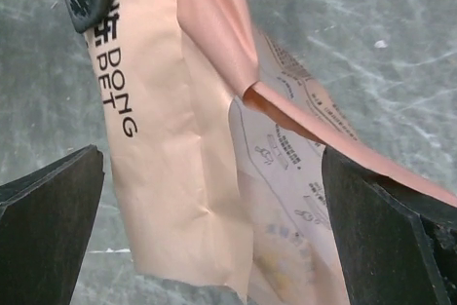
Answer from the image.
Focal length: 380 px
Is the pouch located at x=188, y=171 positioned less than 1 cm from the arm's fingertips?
nope
